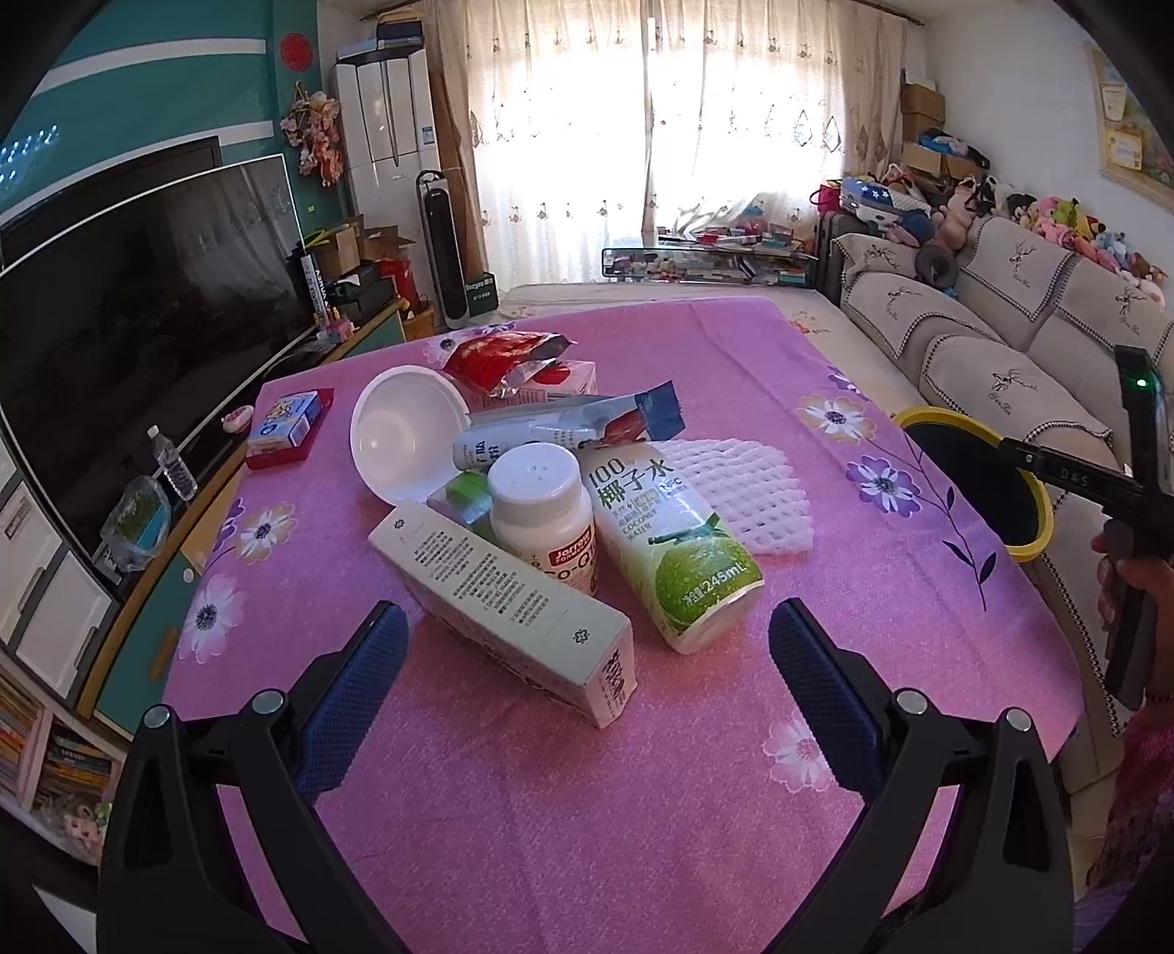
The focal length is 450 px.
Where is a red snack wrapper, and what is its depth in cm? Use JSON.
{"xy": [495, 359], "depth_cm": 31.7}
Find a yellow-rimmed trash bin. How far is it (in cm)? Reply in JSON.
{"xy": [960, 445], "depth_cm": 41.9}
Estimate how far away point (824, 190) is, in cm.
198.4
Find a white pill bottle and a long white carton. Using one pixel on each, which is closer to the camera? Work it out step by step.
White pill bottle: at (540, 514), depth ≈ 18.3 cm
Long white carton: at (556, 637), depth ≈ 14.3 cm
Comparison: 14.3 < 18.3
Closer to the camera: long white carton
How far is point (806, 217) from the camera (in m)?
2.202
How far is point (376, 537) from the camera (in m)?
0.182
